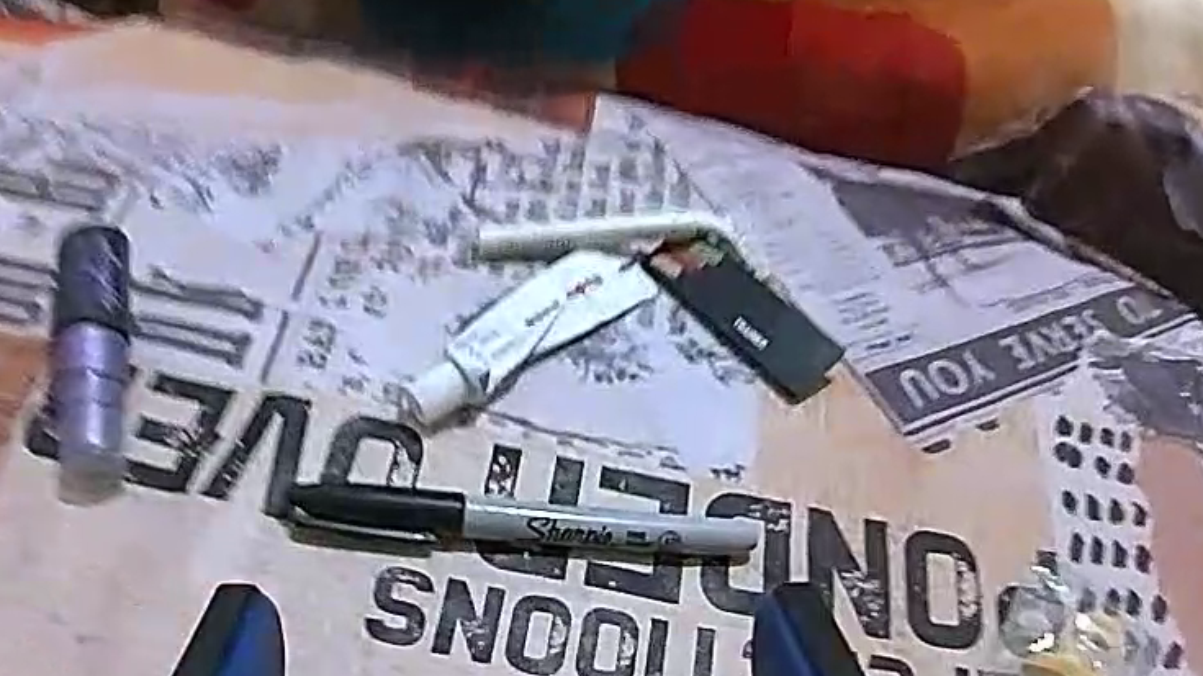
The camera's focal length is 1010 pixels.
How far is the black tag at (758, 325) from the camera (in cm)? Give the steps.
Physical size ≈ 7.3 cm
Opposite edges: (672, 245), (824, 387)
Apparent size = √((824 − 672)² + (387 − 245)²) = 208 px
Depth = focal length × physical size / apparent size = 1010 × 7.3 / 208 = 35.4 cm
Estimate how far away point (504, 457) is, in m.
0.29
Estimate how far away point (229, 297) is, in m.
0.32
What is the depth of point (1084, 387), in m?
0.35
